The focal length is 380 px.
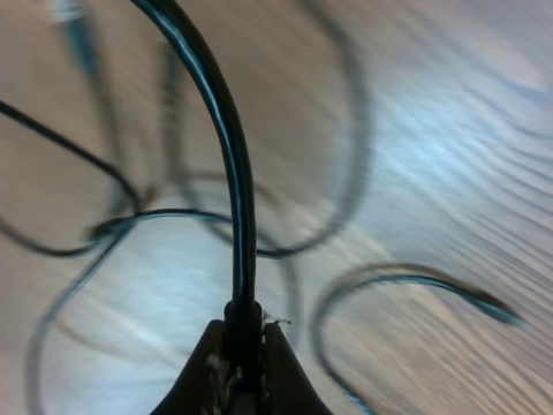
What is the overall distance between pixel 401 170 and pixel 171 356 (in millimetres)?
213

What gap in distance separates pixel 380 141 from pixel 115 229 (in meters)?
0.18

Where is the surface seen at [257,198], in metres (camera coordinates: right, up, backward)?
(-0.012, 0.005, -0.235)

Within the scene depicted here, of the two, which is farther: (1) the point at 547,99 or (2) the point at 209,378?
(1) the point at 547,99

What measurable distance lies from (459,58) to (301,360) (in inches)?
8.40

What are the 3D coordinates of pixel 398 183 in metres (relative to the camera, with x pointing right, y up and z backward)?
(0.070, 0.014, -0.224)

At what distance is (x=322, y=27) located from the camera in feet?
0.66

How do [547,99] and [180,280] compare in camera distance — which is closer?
[547,99]

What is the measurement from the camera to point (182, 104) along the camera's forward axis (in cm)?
22.1

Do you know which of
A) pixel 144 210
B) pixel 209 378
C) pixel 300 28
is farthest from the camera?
pixel 144 210

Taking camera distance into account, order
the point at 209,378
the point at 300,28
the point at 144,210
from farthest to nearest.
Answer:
the point at 144,210, the point at 300,28, the point at 209,378

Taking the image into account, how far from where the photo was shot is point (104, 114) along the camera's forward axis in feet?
0.74

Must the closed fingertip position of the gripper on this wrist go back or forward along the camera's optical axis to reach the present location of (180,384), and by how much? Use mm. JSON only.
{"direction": "back", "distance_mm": 33}

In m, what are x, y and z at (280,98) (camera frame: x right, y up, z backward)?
(0.002, 0.062, -0.216)

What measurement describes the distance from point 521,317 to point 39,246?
32.9 centimetres

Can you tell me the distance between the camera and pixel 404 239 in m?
0.23

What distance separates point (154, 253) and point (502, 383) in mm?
250

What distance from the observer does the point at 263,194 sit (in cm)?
23.4

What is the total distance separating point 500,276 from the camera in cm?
23.5

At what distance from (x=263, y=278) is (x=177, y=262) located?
6.0cm

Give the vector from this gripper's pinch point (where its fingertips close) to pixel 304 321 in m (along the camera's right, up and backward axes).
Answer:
(0.027, -0.044, -0.164)

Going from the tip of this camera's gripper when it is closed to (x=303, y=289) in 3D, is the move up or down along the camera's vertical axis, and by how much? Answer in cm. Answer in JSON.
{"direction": "down", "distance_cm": 2.1}

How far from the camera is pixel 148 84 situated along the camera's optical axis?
0.22 meters

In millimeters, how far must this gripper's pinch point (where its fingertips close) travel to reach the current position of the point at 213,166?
152

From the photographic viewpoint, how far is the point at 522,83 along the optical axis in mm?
203

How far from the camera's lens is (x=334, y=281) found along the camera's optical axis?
0.811 feet

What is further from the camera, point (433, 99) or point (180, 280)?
point (180, 280)
